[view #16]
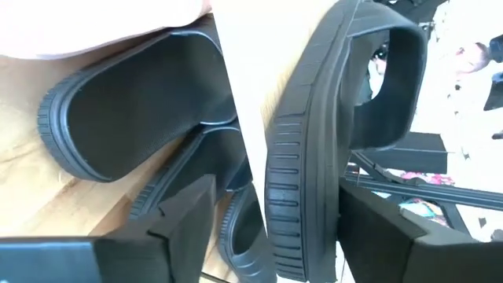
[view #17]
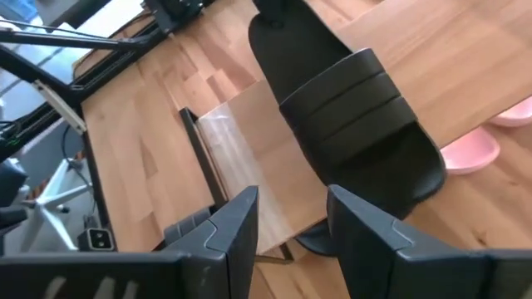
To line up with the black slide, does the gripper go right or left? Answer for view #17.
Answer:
Right.
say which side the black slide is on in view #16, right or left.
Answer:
Left.
